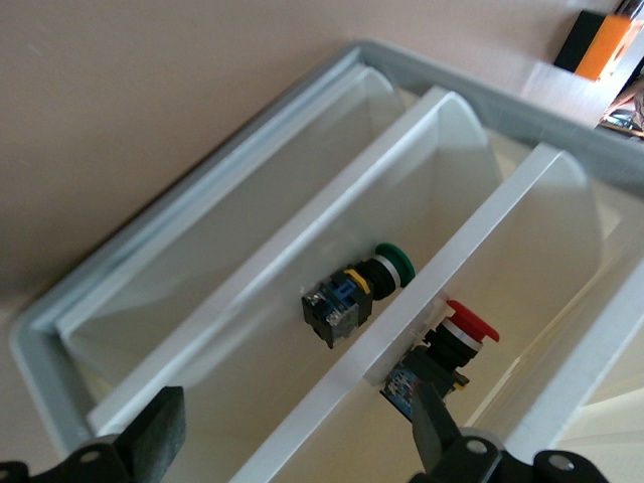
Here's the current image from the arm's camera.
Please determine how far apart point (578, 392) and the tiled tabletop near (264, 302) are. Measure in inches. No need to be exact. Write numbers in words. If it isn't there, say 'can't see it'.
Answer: can't see it
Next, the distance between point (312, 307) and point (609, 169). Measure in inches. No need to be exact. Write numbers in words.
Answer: Seven inches
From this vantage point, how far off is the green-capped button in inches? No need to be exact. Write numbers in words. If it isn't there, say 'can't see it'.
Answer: Ten inches
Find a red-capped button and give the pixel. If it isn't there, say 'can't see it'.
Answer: (457, 332)
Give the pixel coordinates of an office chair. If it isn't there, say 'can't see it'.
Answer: can't see it
